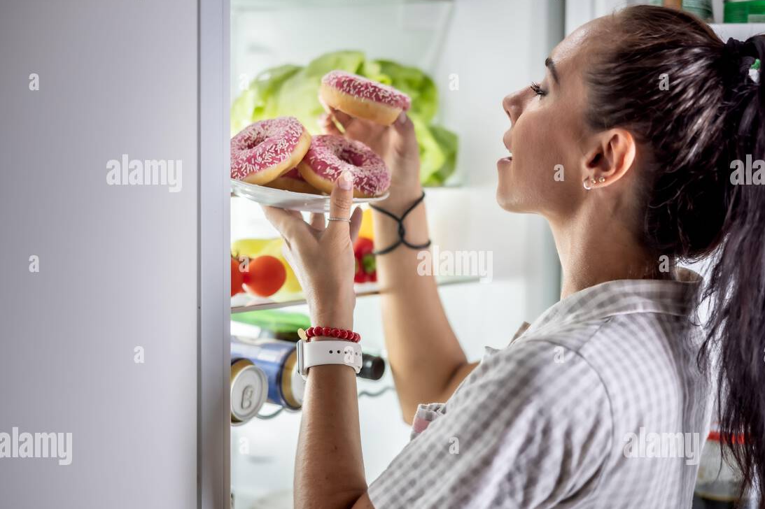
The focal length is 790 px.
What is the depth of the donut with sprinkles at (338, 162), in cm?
90.5
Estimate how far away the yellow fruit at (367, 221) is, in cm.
124.7
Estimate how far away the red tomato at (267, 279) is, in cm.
98.7
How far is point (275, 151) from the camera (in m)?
0.827
